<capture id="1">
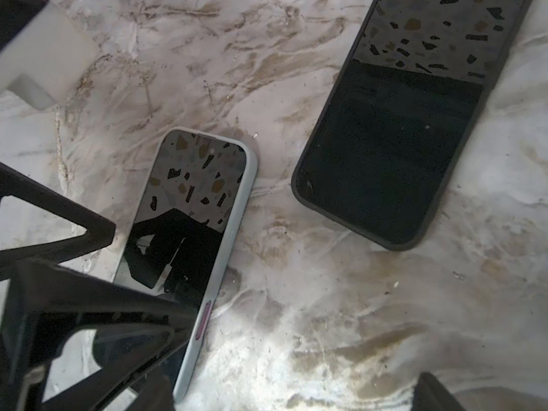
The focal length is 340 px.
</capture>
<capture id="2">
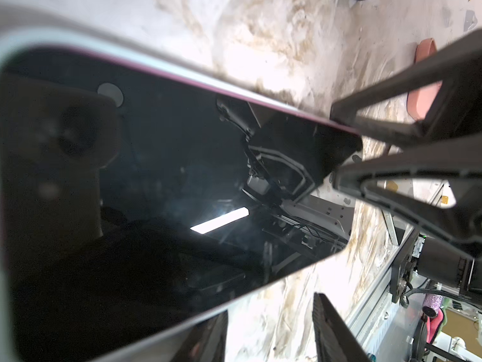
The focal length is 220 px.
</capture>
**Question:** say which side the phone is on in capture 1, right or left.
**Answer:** right

